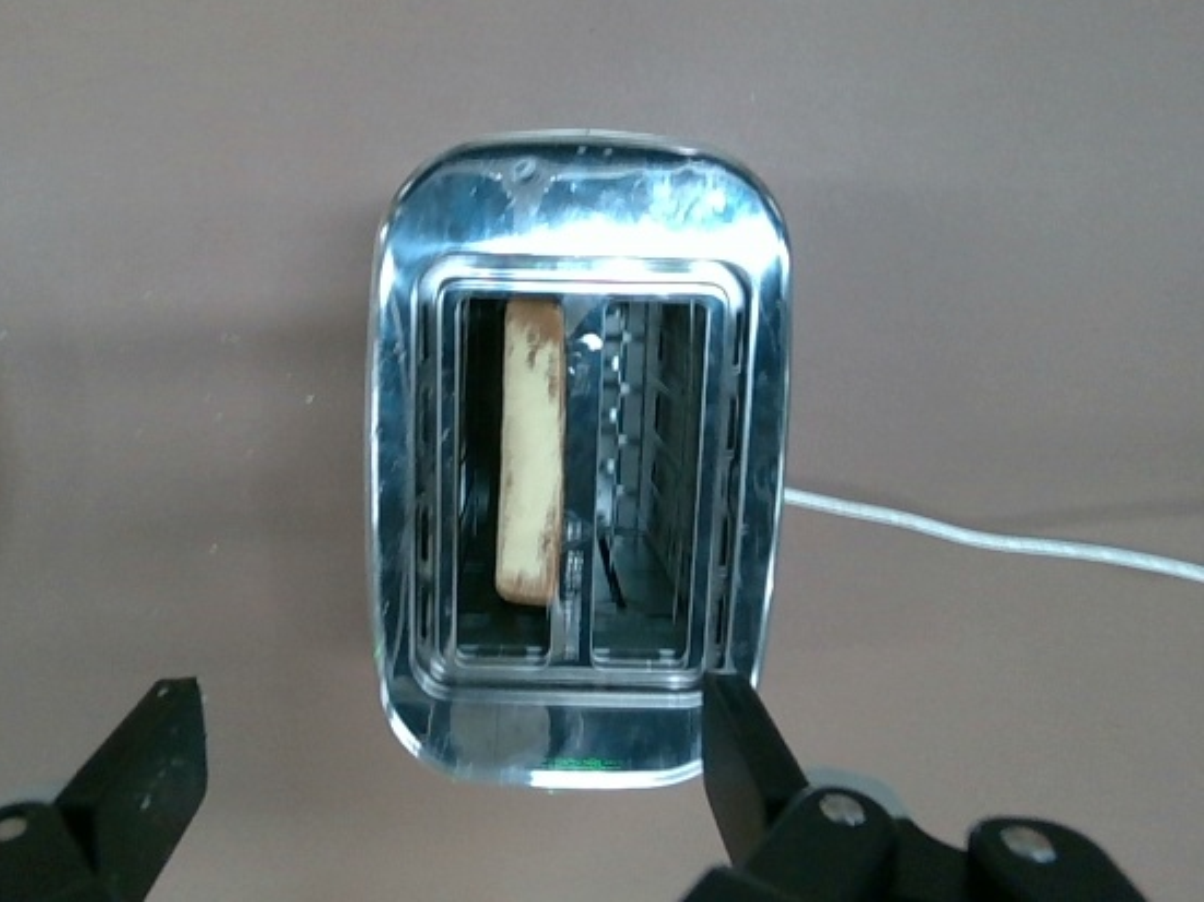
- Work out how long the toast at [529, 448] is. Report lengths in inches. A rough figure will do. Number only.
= 4
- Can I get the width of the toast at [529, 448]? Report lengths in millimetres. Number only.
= 22
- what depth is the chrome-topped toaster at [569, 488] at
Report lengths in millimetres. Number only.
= 314
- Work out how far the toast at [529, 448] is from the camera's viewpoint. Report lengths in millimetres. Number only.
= 304
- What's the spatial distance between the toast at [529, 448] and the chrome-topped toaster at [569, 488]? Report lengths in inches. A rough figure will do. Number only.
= 1
